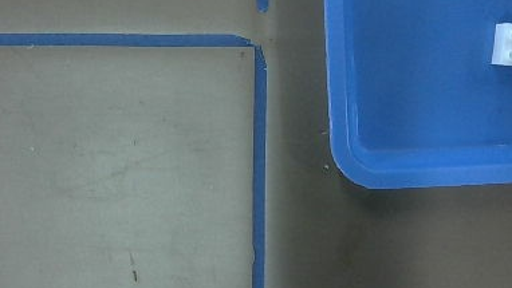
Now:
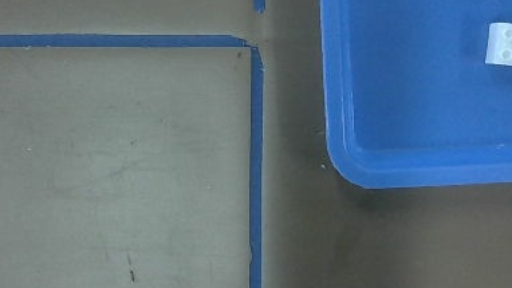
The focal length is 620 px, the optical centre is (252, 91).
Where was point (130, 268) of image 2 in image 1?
[133, 268]
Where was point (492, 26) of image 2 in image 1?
[498, 26]
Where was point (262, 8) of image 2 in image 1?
[265, 8]
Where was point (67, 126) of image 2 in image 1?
[70, 125]
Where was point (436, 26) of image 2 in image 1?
[440, 25]
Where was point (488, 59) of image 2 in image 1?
[494, 60]
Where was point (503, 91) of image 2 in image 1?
[508, 91]
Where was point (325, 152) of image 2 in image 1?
[328, 152]
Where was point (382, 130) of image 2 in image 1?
[386, 130]
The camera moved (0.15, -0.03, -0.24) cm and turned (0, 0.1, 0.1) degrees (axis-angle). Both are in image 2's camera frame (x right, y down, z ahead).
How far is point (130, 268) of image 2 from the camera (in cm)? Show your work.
Match in image 1: (133, 268)
Lens distortion: small
With the camera's turn undone = (133, 268) rotated by (0, -0.1, -0.1) degrees = (132, 268)
Shift in x = 132 - 130 = 2 px, too small to triangulate
Depth by eye ≈ 52.0 cm
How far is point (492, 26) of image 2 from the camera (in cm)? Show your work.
Match in image 1: (498, 26)
Lens distortion: small
With the camera's turn undone = (498, 26) rotated by (0, -0.1, -0.1) degrees = (497, 26)
Shift in x = 497 - 492 = 5 px, too small to triangulate
Depth by eye ≈ 48.4 cm
